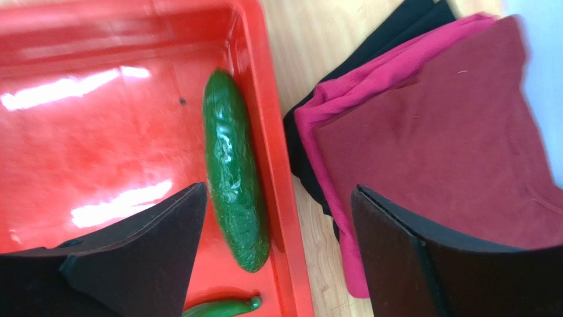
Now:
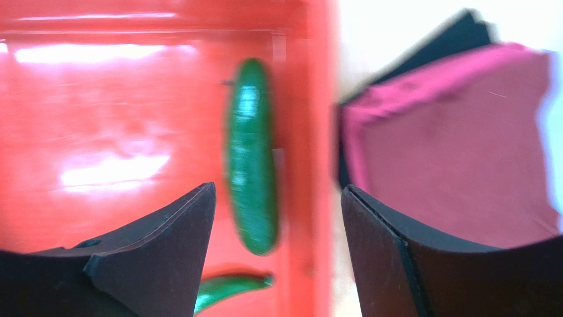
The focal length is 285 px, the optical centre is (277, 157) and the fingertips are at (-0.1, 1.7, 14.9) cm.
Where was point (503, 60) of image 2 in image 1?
[462, 33]
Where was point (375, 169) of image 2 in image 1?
[336, 171]
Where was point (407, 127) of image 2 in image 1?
[363, 120]
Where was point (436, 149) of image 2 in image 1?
[403, 140]
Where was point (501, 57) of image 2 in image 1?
[459, 30]
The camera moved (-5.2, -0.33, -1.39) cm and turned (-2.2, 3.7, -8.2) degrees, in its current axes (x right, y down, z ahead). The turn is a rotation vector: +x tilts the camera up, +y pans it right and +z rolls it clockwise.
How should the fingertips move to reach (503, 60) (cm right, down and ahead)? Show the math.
Same point in image 1: (462, 33)
Lens distortion: small
With the camera's turn undone = (462, 33) rotated by (2.2, -3.7, 8.2) degrees = (455, 51)
Parallax in x = 455 - 503 = -48 px
Pixels from centre = 455 - 277 = 178 px
Depth = (focal length · move right - pixels from centre · move ahead) / parallax = (285 · (-5.2) - 178 · (-1.39)) / (-48) = (-1482 - (-247.42)) / (-48) = -1234.58 / (-48) = 25.7 cm
Right of the camera ≈ 20.7 cm
Down from the camera ≈ -8.8 cm
Offset = (right, down, depth) - fingertips = (20.7, -8.8, 25.7) - (-0.1, 1.7, 14.9) = (20.8, -10.5, 10.8) cm
Would closing now pinch that exact spot? no
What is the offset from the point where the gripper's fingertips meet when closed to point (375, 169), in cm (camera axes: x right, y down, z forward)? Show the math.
Same point in image 1: (336, 171)
Lens distortion: small
With the camera's turn undone = (336, 171) rotated by (2.2, -3.7, 8.2) degrees = (315, 167)
Parallax in x = 315 - 375 = -60 px
Pixels from centre = 315 - 277 = 38 px
Depth = (focal length · move right - pixels from centre · move ahead) / parallax = (285 · (-5.2) - 38 · (-1.39)) / (-60) = (-1482 - (-52.82)) / (-60) = -1429.18 / (-60) = 23.8 cm
Right of the camera = (x - centre x) · depth / focal length = (375 - 277) · 23.8 / 285 = 8.2 cm
Down from the camera = (y - centre y) · depth / focal length = (169 - 157) · 23.8 / 285 = 1.0 cm
Offset = (right, down, depth) - fingertips = (8.2, 1.0, 23.8) - (-0.1, 1.7, 14.9) = (8.3, -0.7, 8.9) cm
Would closing now pinch that exact spot? no
